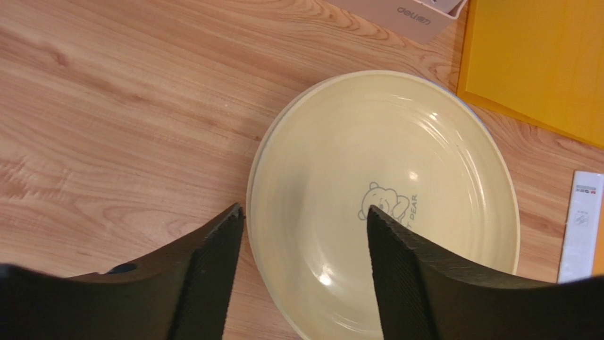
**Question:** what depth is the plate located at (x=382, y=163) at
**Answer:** 244 mm.

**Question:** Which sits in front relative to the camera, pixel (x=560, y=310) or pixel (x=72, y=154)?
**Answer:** Pixel (x=560, y=310).

